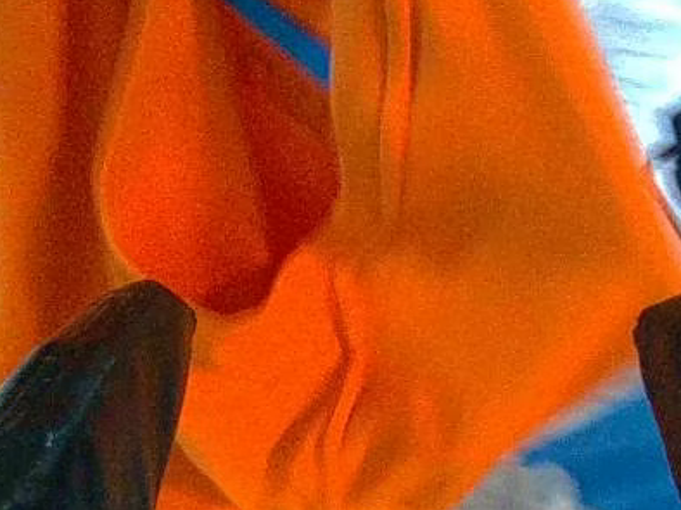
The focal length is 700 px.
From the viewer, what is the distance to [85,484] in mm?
66

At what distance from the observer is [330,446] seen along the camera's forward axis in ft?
0.491

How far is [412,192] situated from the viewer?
0.136 meters

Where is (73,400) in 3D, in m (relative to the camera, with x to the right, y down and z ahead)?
(-0.025, 0.014, 0.066)

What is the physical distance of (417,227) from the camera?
0.138 meters

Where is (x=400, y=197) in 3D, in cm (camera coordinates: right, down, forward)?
(1.2, -1.1, 13.8)

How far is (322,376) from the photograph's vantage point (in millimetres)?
154

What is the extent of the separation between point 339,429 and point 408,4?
0.286ft

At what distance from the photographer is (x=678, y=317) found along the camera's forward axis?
0.091 m

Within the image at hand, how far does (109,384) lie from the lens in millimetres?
71

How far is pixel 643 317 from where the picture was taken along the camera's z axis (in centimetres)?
10.0

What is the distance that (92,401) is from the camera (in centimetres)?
6.7

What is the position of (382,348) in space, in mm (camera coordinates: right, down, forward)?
(9, 20, 152)
